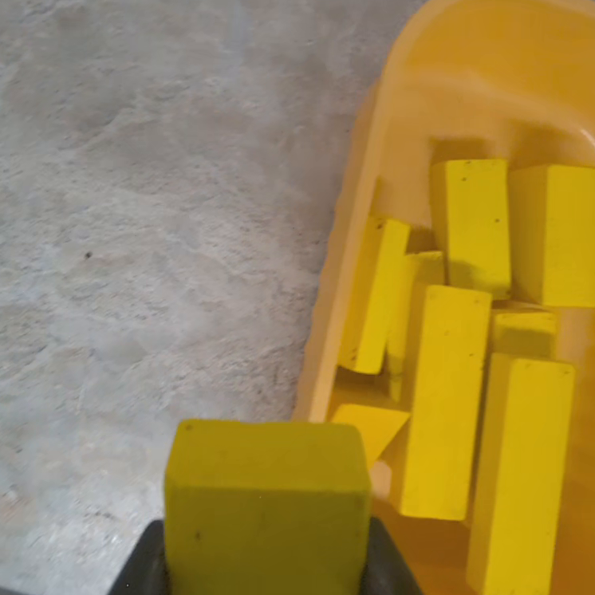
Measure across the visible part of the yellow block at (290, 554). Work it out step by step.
Physical span ≈ 2.8 cm
Endpoints: (165, 554), (365, 554)
Span in the image = 365 − 165 = 200 px
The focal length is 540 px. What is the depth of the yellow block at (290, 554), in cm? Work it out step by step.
Depth = focal length × physical span ÷ span in the image = 540 × 2.8 ÷ 200 = 7.6 cm
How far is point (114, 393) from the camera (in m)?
0.227
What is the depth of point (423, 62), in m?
0.241
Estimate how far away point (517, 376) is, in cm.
21.3
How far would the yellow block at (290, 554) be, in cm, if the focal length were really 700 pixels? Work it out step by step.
Depth = focal length × physical span ÷ span in the image = 700 × 2.8 ÷ 200 = 9.8 cm
